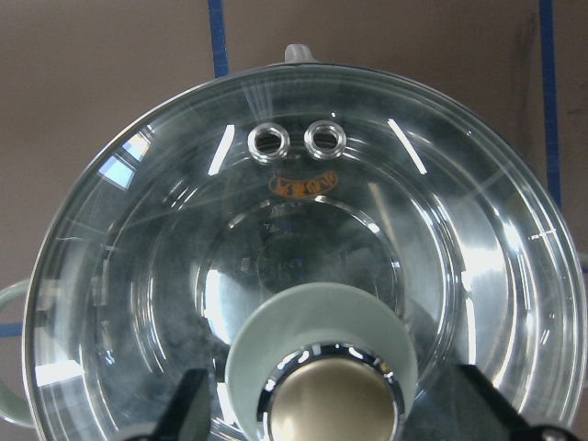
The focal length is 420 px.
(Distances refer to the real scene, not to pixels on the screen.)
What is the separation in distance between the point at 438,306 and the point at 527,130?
0.521ft

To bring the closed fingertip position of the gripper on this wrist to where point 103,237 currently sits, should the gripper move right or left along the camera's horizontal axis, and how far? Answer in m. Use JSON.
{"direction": "left", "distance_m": 0.097}

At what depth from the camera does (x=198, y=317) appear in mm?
256

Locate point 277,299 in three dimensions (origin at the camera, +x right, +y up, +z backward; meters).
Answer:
(-0.008, -0.029, -0.148)

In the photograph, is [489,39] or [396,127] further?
[489,39]

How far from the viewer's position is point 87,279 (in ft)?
0.609

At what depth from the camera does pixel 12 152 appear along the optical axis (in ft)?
0.975

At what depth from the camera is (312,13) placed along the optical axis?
0.301 meters

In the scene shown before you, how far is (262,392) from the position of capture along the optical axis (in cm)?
12.6

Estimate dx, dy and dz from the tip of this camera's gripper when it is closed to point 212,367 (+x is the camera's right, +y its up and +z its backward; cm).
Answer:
(-6.4, -3.2, -10.2)

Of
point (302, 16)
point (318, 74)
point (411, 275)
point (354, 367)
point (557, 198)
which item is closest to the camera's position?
point (354, 367)

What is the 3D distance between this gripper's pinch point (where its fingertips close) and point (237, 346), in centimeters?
3.7

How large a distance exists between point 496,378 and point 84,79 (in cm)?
31.7

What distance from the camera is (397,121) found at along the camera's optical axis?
189mm

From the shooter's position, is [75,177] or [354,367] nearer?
[354,367]

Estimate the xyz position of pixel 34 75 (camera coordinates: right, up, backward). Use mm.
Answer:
(-184, 99, -294)

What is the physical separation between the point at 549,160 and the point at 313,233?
19.3cm

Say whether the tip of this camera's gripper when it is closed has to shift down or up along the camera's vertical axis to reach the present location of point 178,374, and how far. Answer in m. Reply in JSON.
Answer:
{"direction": "down", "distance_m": 0.029}

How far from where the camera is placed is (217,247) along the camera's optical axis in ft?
0.845

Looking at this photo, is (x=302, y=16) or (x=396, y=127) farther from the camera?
(x=302, y=16)

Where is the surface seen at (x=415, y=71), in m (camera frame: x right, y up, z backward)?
(0.084, 0.106, -0.308)

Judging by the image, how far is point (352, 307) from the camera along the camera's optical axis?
0.144 m

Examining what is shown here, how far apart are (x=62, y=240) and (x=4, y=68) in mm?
196

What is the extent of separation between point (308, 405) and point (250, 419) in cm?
3.2

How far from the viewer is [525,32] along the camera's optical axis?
310 millimetres

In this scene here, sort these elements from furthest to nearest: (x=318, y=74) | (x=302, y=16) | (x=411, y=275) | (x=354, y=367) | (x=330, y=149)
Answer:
(x=302, y=16) → (x=411, y=275) → (x=330, y=149) → (x=318, y=74) → (x=354, y=367)

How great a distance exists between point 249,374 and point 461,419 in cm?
7.2
